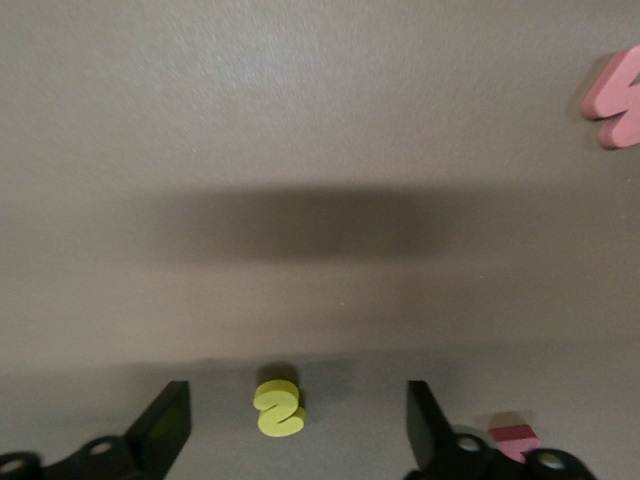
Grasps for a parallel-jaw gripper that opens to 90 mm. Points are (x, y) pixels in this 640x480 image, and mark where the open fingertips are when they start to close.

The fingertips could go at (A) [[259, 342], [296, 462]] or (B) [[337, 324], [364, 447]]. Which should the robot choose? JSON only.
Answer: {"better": "A", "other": "misses"}

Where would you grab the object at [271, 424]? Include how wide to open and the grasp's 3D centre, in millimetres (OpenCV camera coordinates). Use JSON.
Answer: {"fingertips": [[235, 415], [325, 395]], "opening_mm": 41, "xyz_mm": [-19, 72, 173]}

